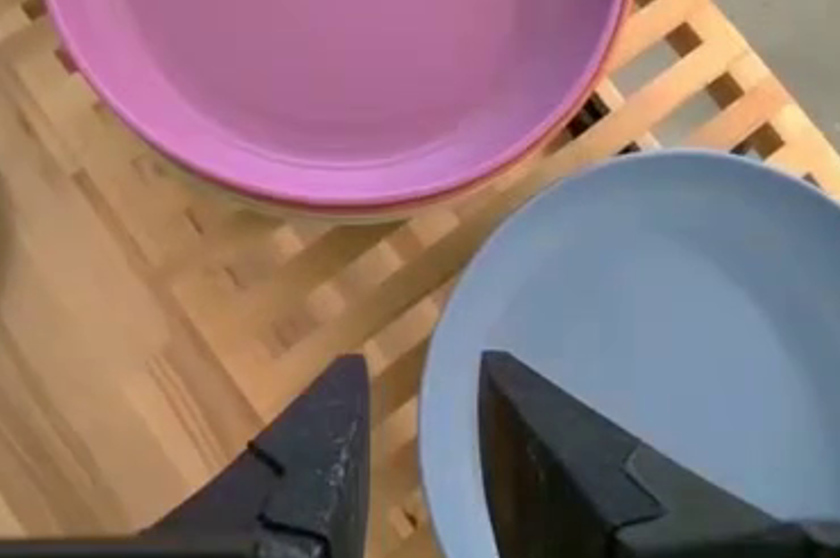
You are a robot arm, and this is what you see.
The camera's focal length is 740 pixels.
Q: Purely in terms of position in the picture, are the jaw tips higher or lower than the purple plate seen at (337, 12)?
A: Lower
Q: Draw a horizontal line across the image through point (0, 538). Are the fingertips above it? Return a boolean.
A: True
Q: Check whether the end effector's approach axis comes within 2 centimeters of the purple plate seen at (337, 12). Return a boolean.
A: False
